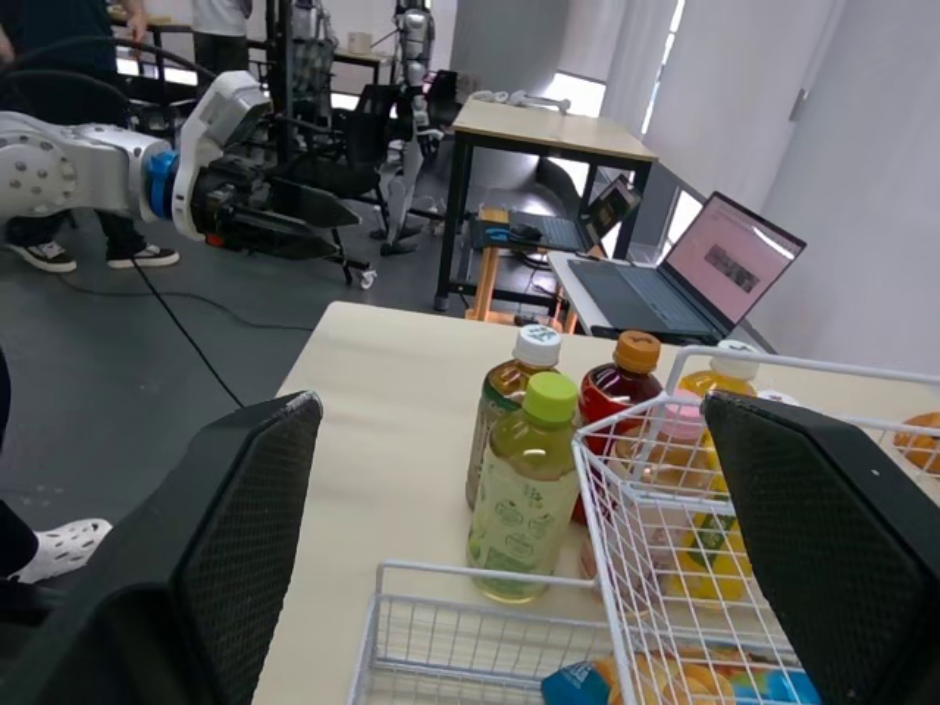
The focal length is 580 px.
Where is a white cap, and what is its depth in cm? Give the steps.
Location: (536, 341)
Edge pixels: (515, 343), (559, 348)
Size in pixels = √((559 − 515)² + (348 − 343)²) = 44 px
True size ≈ 2.9 cm
Depth = focal length × true size / size in pixels = 580 × 2.9 / 44 = 38.2 cm
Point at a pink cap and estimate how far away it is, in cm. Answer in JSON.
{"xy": [683, 425], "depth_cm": 32.5}
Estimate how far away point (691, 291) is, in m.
1.183
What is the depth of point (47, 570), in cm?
108.9
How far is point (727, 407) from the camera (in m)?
0.098
